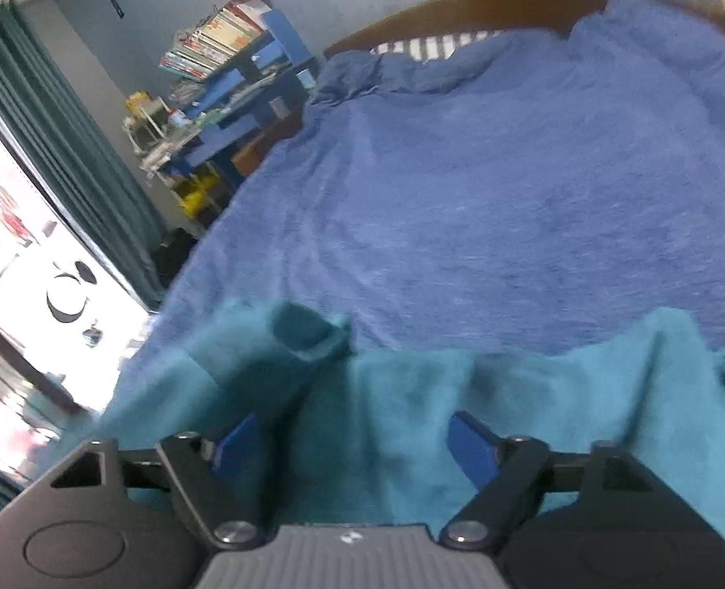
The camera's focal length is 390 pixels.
Give me the range from the camera to the blue blanket at x=499, y=208. Tell me briefly. Write not visible for anything that's not in the picture.
Answer:
Maybe 54.1 centimetres.
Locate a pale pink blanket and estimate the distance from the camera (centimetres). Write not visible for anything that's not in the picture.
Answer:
not visible
What's the camera's distance to pixel x=480, y=58? Tell me briefly.
Answer:
It's roughly 126.6 centimetres from the lens.
